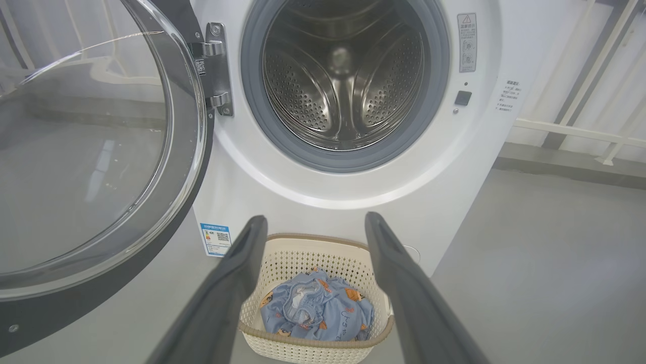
Nearer to camera: the surface at (321, 281), or the surface at (589, 195)? Tell me briefly.
Answer:
Pretty sure it's the surface at (321, 281).
Where along the depth axis is the surface at (394, 21), counting from the camera (millimetres)? Tell me briefly.
Answer:
I'd estimate 375 mm.
Which object lies further away from the lens, the surface at (356, 349) or the surface at (343, 111)? Tell me briefly.
Answer:
The farther one is the surface at (343, 111).
Measure the surface at (330, 245) to the surface at (394, 21), straight line. [millimetres] Tell me briefly.
Answer:
About 429 mm.
Give me the direct distance from the surface at (442, 187) to the surface at (343, 111). [millimetres] Tell me briefly.
Answer:
Around 233 mm.
Quick one: depth of the surface at (330, 245) (millimetres)? Tell me briefly.
Answer:
548 mm from the camera.
Determine the distance from the surface at (589, 195) to the surface at (321, 281). [millimetres] Tell me briefly.
Answer:
Just about 1361 mm.
Looking at this photo, what's the depth of the surface at (442, 187) (millimetres)? Tell me briefly.
Answer:
Roughly 468 mm.
